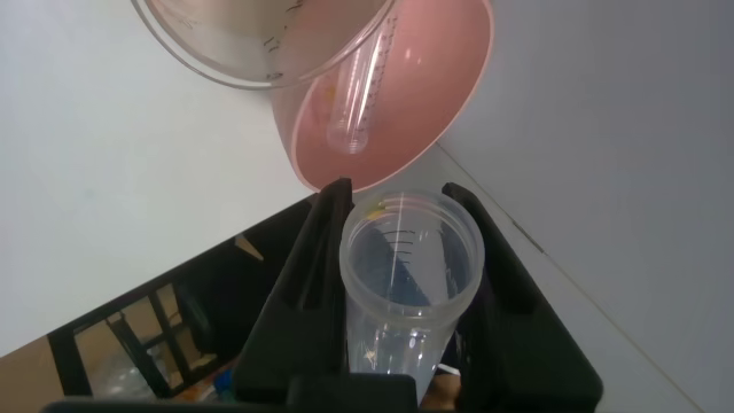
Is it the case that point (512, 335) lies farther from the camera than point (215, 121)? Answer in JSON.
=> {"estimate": false}
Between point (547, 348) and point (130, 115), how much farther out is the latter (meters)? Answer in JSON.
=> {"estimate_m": 0.138}
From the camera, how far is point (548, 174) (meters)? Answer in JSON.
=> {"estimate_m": 0.338}
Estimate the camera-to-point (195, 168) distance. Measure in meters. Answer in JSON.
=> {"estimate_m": 0.268}
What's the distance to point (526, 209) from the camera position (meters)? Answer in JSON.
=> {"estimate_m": 0.385}
